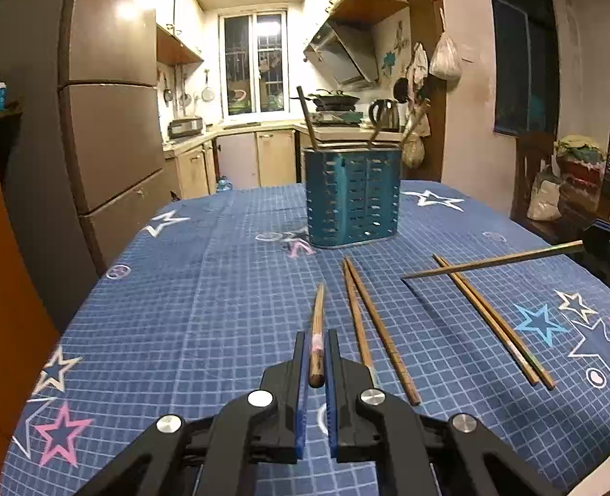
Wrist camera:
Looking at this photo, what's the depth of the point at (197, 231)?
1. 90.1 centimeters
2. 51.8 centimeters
2.
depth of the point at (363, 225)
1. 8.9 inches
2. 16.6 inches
2.
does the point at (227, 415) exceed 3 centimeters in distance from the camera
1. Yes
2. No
1.
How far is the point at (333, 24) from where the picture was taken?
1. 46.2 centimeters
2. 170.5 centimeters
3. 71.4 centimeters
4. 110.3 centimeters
2.
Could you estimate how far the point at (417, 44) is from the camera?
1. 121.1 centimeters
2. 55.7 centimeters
1.
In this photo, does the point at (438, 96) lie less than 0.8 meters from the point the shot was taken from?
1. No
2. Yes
1.
